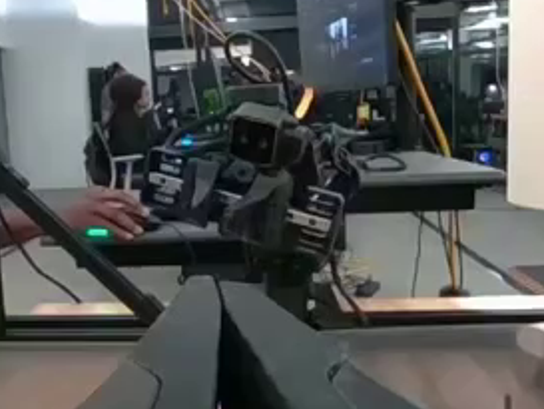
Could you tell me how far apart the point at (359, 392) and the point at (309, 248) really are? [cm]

52.0 cm

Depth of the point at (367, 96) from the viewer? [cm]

142.7 cm

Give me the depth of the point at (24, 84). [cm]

476.4 cm

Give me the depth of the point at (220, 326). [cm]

8.6 cm

